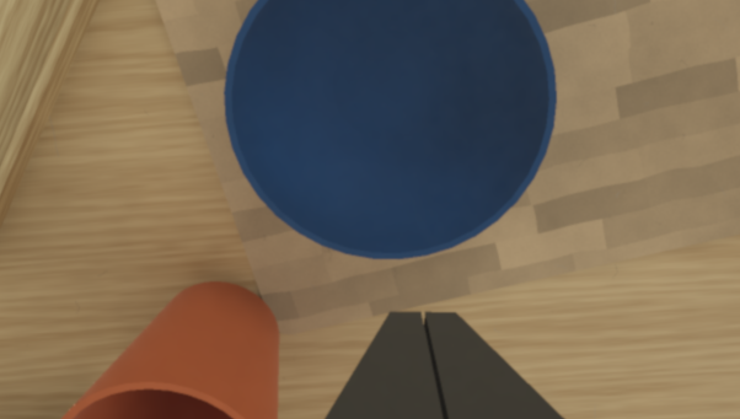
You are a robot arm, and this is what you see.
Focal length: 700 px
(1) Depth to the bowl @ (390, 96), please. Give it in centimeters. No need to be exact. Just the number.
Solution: 31
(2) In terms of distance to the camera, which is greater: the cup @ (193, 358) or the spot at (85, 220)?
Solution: spot at (85, 220)
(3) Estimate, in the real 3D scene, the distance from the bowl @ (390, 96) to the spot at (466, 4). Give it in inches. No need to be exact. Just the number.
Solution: 2
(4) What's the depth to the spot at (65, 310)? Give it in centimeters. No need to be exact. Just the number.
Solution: 36
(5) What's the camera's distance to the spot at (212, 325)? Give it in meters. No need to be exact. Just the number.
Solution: 0.31
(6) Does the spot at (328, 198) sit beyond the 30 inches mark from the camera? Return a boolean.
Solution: False
